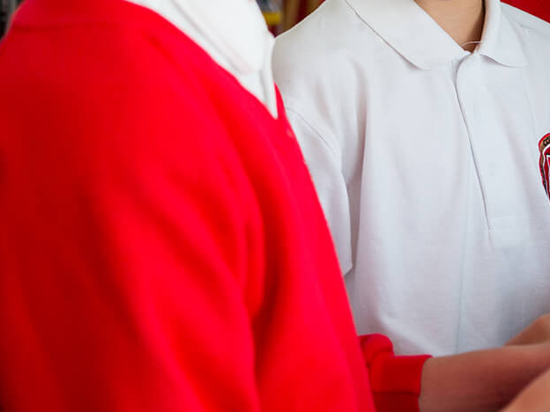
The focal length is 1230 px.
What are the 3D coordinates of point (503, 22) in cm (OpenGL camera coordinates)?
(25, 20, -131)

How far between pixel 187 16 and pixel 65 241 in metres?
0.18

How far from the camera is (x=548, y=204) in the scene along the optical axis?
125cm

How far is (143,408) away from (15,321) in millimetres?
95

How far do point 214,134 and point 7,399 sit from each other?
197mm

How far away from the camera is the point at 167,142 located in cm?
71

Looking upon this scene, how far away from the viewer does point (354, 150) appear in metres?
1.20

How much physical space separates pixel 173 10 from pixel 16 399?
0.26 meters

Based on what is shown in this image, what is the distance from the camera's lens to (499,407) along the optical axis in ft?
3.37

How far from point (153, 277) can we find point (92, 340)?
50 mm

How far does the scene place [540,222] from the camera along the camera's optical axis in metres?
1.25

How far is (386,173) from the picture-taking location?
3.91 feet

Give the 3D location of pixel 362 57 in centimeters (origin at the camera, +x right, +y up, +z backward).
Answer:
(9, 15, -121)

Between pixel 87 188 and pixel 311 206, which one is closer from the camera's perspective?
pixel 87 188

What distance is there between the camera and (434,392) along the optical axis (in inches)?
41.1

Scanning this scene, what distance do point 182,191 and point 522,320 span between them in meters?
0.63

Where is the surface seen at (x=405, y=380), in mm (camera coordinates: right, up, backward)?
(112, -150, -1058)

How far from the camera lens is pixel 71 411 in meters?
0.71

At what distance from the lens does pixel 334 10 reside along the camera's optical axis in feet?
4.09

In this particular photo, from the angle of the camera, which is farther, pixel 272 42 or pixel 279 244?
pixel 272 42
